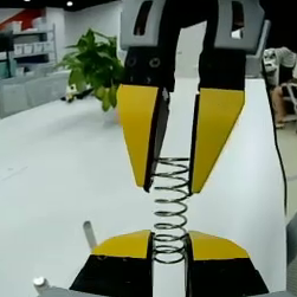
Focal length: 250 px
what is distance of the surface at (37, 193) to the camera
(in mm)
Estimated at 464 mm.
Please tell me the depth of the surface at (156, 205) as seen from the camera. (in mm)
About 410 mm from the camera.
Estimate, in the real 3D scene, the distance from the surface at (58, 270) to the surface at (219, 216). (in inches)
Approximately 10 in.
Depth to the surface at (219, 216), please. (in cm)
Maybe 37 cm.
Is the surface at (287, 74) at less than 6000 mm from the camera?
yes
